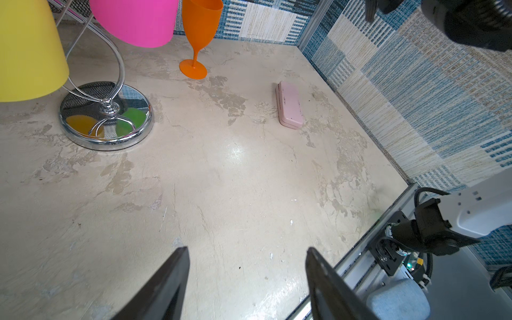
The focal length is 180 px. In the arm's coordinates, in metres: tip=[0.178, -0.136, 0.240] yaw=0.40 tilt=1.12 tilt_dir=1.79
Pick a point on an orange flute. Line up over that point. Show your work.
Orange flute: at (201, 12)
Spot straight below the gripper: (194, 279)
Error right in the picture ~ -0.074 m (measured in the arm's xy plane; from this camera angle, the point appears right of the landing spot)
Error up in the picture ~ 0.405 m
Picture right, in the arm's axes = (cos(yaw), sin(yaw)) = (cos(0.40), sin(0.40)) = (0.921, 0.389)
Picture up, in the arm's axes = (-sin(yaw), cos(yaw)) = (-0.389, 0.921)
Move = error right * picture right + error up * picture up = -0.074 * (0.921, 0.389) + 0.405 * (-0.389, 0.921) = (-0.226, 0.344) m
New position = tip + move = (0.178, -0.136) + (-0.226, 0.344) = (-0.048, 0.208) m
Distance to move = sqrt((-0.226)**2 + 0.344**2) = 0.412 m
Lined up before the move (within 0.02 m)? 0.412 >= 0.02, so no
